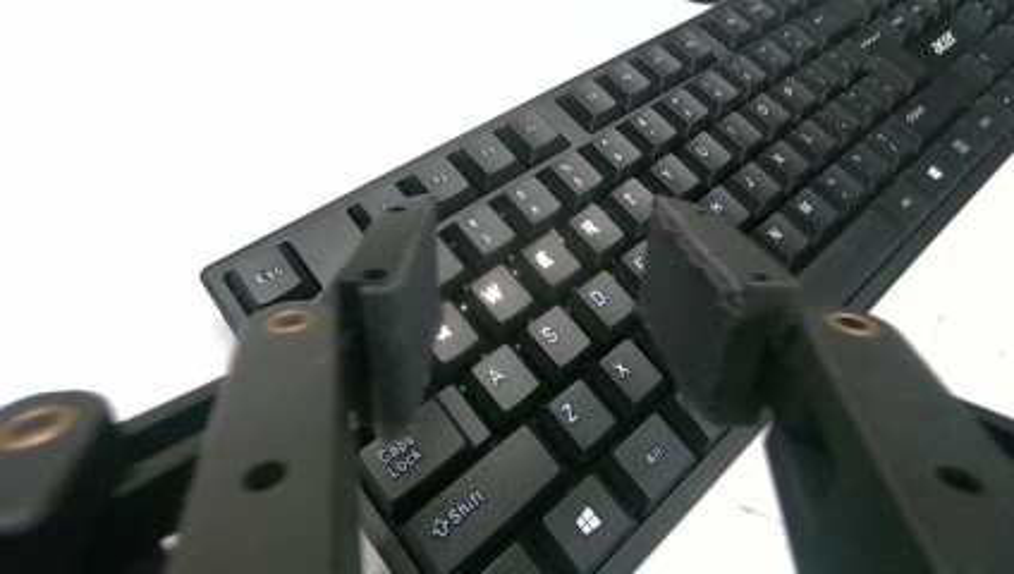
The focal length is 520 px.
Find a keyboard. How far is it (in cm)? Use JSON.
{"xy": [804, 113], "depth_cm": 20.1}
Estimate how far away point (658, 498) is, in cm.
12.7
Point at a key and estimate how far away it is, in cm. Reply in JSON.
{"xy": [493, 496], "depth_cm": 12.0}
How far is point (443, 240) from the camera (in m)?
0.152
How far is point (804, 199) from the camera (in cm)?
17.7
